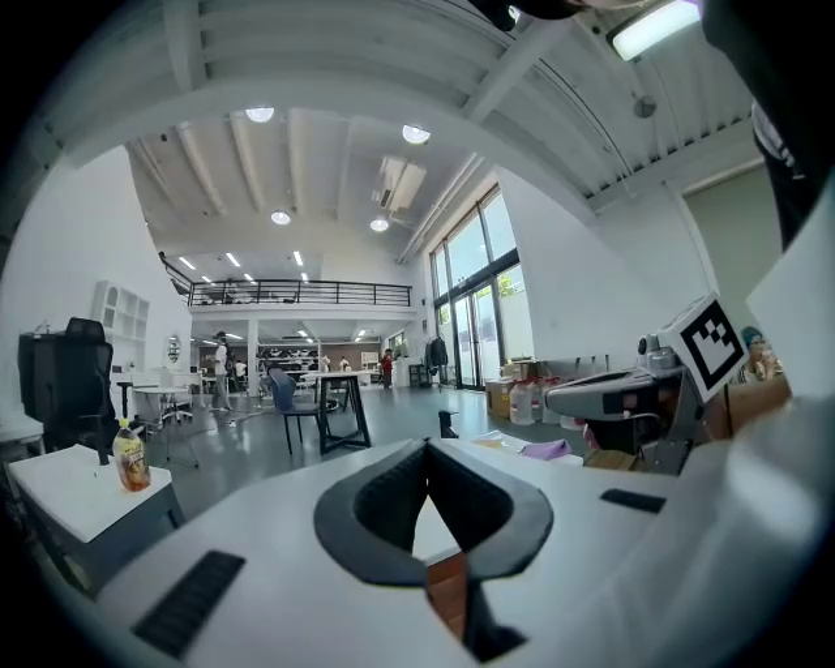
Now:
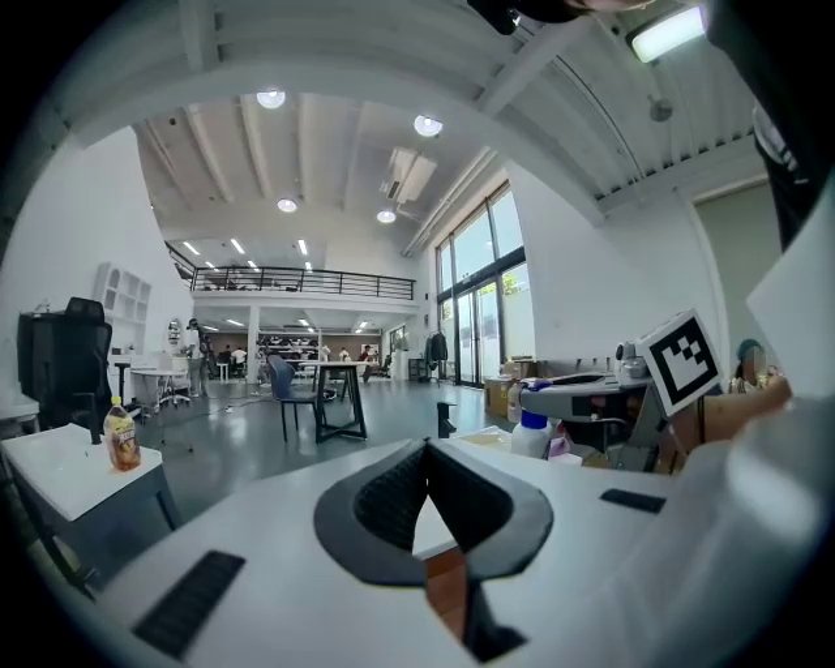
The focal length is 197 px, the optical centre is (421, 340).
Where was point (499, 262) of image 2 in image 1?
[493, 265]
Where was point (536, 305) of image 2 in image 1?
[533, 306]
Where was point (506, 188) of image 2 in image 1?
[496, 191]
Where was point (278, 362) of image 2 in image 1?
[279, 374]
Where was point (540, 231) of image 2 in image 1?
[533, 232]
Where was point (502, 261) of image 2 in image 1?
[497, 264]
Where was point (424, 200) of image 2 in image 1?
[416, 207]
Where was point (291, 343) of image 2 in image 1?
[291, 355]
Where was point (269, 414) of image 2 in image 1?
[272, 426]
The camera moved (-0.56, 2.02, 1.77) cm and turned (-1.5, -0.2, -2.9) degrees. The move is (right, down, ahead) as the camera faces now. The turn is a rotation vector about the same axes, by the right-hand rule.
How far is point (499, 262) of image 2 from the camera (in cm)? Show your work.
In image 1: (493, 265)
Lens distortion: small
Corrected for the turn = (493, 265) rotated by (1.5, 0.2, 2.9) degrees = (498, 263)
Parallax in x = 498 − 499 = -1 px, too small to triangulate
Depth ≈ 364.1 cm
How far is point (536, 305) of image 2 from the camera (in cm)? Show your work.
In image 1: (533, 306)
Lens distortion: too large to triangulate
Depth ≈ 268.8 cm
